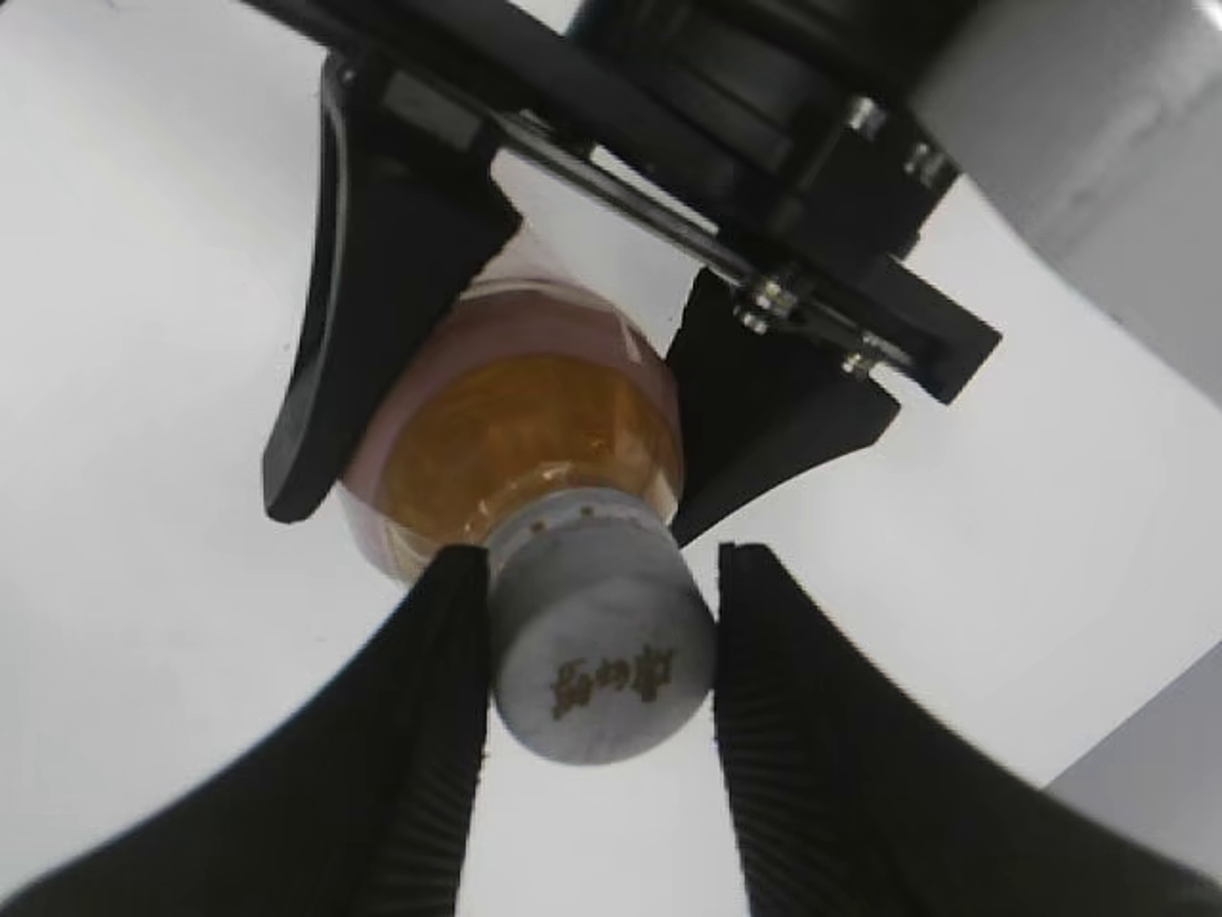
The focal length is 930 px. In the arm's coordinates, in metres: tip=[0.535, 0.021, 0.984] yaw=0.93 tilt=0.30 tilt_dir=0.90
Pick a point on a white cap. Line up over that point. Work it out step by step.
White cap: at (602, 648)
Where the gripper would land: (606, 620)
Offset right in the picture ≈ -0.003 m
Offset up in the picture ≈ 0.000 m
Picture right, in the arm's axes = (cos(yaw), sin(yaw)) = (cos(0.93), sin(0.93)) = (0.598, 0.802)
Picture up, in the arm's axes = (-sin(yaw), cos(yaw)) = (-0.802, 0.598)
Move = offset right × picture right + offset up × picture up = -0.003 × (0.598, 0.802) + 0.000 × (-0.802, 0.598) = (-0.002, -0.002) m
Goal = tip + move = (0.535, 0.021) + (-0.002, -0.002) = (0.533, 0.019) m
Distance to move = √((-0.002)² + (-0.002)²) = 0.003 m
Already lined up (within 0.02 m)? 0.003 < 0.02, so yes
